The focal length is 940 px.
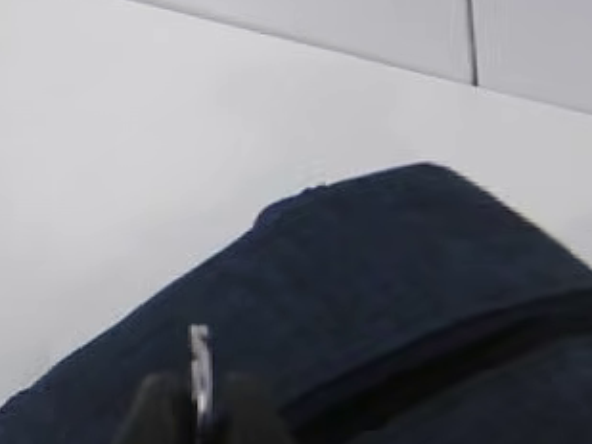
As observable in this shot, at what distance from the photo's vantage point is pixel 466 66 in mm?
517

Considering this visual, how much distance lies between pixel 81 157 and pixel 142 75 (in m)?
0.078

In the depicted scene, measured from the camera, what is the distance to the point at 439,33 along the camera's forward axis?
51.4 centimetres

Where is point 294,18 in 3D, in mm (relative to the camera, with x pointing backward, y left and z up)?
(-575, 2, 124)

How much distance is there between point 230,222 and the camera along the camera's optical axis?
490 millimetres

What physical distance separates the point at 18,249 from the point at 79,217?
0.038 meters

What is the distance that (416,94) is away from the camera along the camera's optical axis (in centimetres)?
53.1

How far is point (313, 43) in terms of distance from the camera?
0.581 meters

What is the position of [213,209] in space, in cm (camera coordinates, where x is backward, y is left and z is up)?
(-50.0, 4.4, 0.7)

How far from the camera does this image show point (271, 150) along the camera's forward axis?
1.718 ft

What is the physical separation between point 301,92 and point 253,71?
0.041m

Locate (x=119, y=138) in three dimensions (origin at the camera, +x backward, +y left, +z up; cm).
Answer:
(-56.1, 10.6, 5.0)

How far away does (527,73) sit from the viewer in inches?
19.54

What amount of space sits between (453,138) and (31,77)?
0.968 ft

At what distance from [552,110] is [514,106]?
0.019 m

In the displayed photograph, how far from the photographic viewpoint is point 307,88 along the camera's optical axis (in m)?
0.555

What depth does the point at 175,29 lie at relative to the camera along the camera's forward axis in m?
0.630
